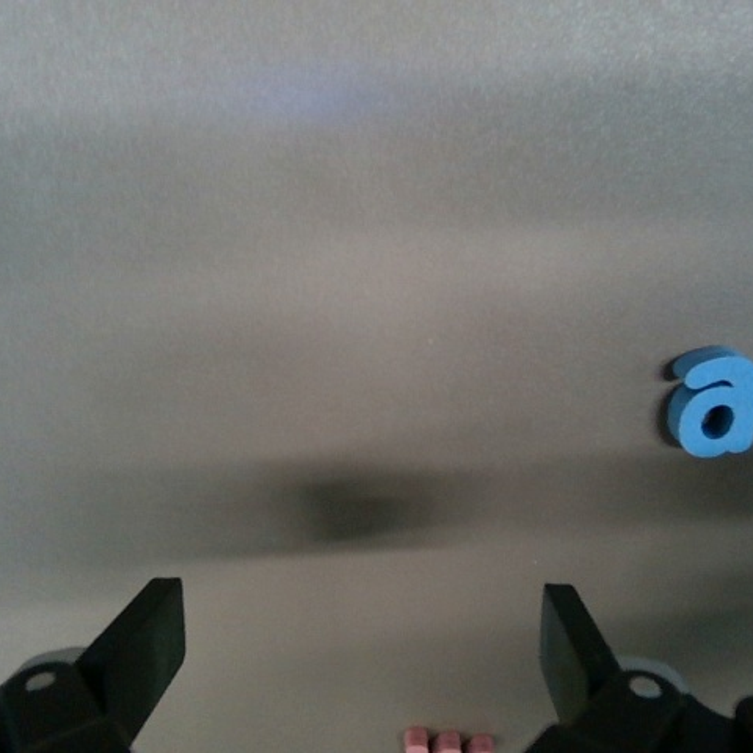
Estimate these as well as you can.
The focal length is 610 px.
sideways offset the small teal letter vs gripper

Best guess: 10.1 centimeters right.

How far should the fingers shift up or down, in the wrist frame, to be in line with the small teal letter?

The small teal letter is 5.6 centimeters up.

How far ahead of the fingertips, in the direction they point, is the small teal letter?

Close to 1.6 centimeters.

